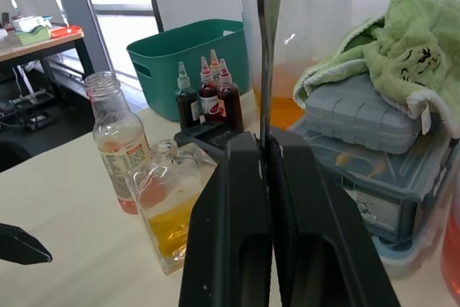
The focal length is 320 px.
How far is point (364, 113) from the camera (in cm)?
33.8
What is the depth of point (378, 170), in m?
0.322
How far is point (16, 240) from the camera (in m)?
0.236
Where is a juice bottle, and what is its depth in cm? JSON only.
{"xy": [208, 88], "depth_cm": 57.8}
